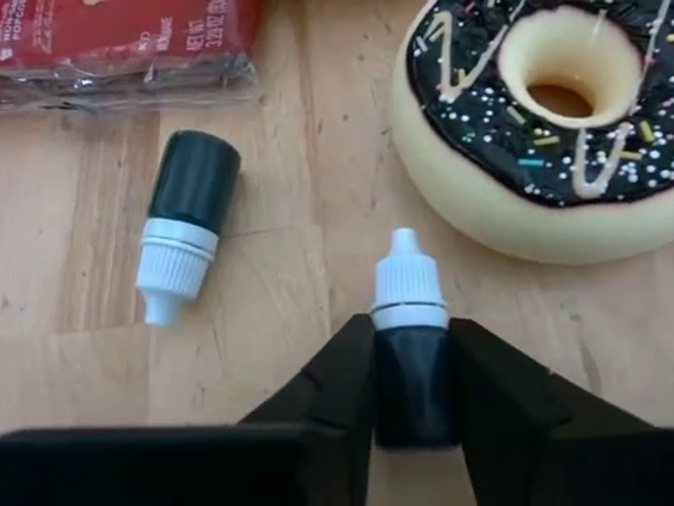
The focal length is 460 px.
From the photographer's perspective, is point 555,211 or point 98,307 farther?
point 98,307

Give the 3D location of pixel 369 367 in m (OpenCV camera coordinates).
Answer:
(0.006, 0.020, 0.079)

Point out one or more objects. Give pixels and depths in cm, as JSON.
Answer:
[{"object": "small bottle", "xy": [410, 368], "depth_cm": 8.9}]

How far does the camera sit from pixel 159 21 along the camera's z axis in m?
0.13

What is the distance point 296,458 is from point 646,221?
0.09 meters

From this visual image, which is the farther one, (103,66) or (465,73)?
(103,66)

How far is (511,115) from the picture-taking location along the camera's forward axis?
0.299ft

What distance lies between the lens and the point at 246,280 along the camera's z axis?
0.12 m

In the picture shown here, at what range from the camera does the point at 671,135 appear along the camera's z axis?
3.35 inches

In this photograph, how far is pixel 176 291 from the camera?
0.350 feet

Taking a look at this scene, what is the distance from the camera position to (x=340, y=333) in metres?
0.09

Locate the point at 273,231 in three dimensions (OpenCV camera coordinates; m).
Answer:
(-0.016, -0.006, 0.119)

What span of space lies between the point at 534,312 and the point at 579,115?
0.05m

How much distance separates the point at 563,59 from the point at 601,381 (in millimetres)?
73

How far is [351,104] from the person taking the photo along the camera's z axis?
0.12 m

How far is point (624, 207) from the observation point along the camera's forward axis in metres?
0.09

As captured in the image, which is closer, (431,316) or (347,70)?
(431,316)

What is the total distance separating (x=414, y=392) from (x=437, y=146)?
1.99 inches
